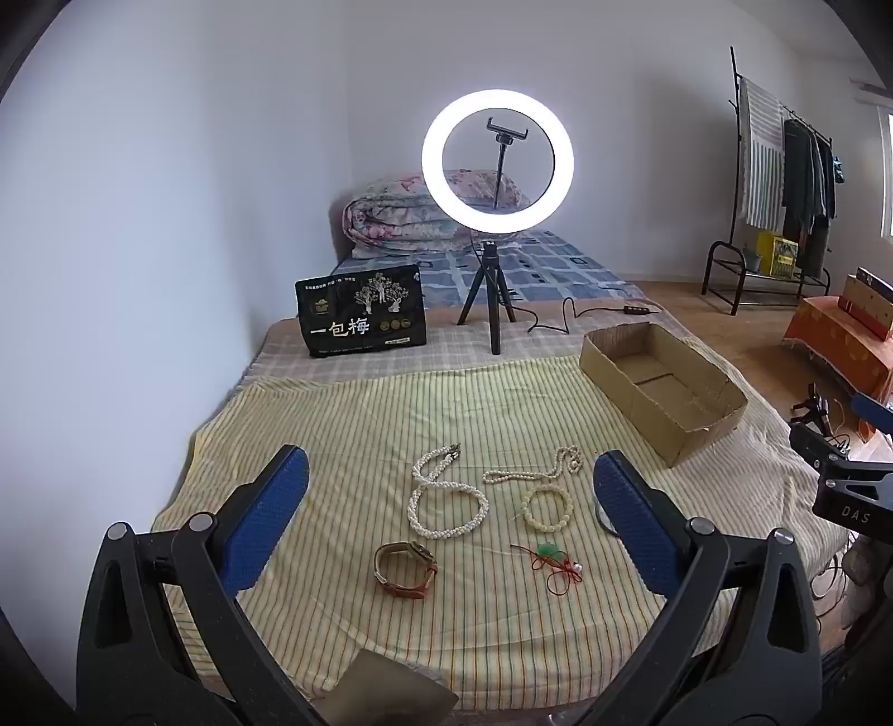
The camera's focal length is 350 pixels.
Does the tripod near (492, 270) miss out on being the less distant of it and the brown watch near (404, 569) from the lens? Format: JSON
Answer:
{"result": "yes"}
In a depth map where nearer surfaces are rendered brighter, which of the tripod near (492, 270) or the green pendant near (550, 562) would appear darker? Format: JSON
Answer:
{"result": "the tripod"}
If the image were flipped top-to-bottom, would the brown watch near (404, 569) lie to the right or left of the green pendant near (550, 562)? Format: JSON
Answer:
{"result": "left"}
